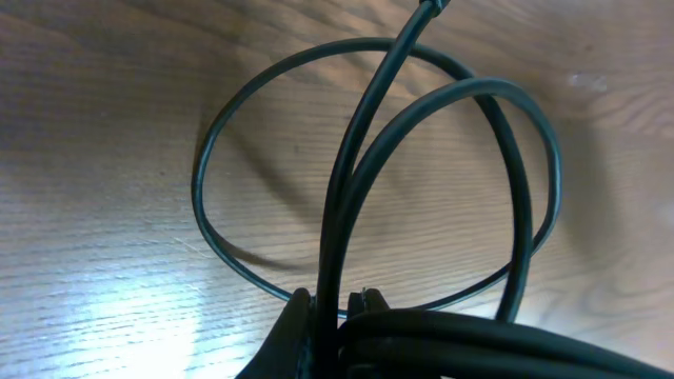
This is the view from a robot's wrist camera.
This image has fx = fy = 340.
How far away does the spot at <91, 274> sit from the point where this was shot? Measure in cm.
Seen from the camera, the spot at <91, 274> lies at a depth of 14.2 centimeters.
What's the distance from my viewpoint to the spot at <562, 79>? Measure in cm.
Seen from the camera, the spot at <562, 79> lies at a depth of 32.9 centimeters.
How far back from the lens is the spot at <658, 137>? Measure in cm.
The depth of the spot at <658, 137> is 47.4 centimeters.
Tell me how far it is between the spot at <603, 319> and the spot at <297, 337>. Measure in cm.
The straight-line distance between the spot at <603, 319> and the spot at <297, 337> is 50.4 centimeters.
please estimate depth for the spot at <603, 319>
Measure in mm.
From the viewpoint of this photo, the spot at <603, 319> is 418 millimeters away.
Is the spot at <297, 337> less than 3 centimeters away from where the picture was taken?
No.
